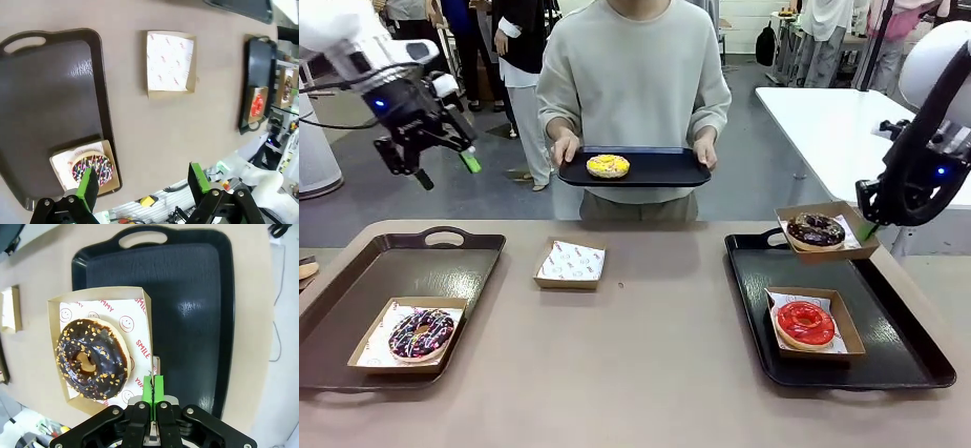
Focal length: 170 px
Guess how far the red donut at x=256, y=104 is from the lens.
About 57.8cm
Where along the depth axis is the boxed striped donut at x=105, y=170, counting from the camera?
About 35.3cm
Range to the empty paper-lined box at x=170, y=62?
About 38.4cm
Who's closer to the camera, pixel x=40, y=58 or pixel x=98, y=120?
Pixel x=40, y=58
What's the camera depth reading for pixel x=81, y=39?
About 27.6cm
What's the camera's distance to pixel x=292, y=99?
About 49.7cm
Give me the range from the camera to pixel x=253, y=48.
About 49.8cm
